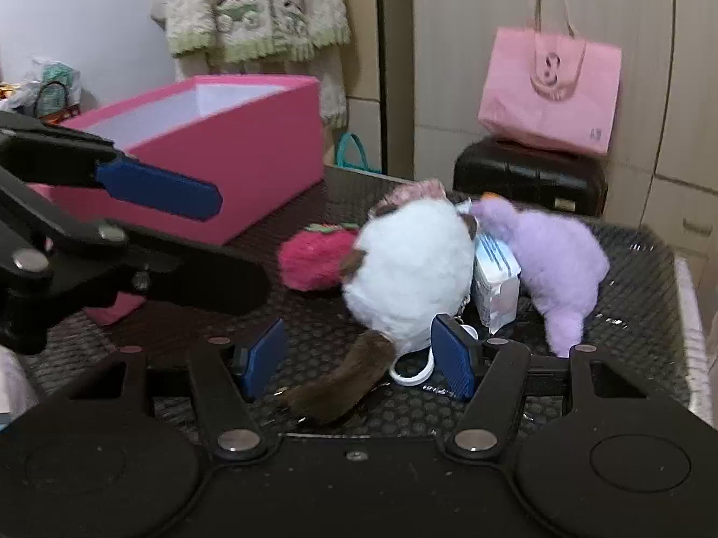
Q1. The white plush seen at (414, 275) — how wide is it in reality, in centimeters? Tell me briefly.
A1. Close to 8.0 cm.

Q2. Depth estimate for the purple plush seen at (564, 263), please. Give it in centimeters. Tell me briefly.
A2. 21.5 cm from the camera.

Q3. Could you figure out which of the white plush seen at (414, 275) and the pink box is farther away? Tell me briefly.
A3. The more distant is the pink box.

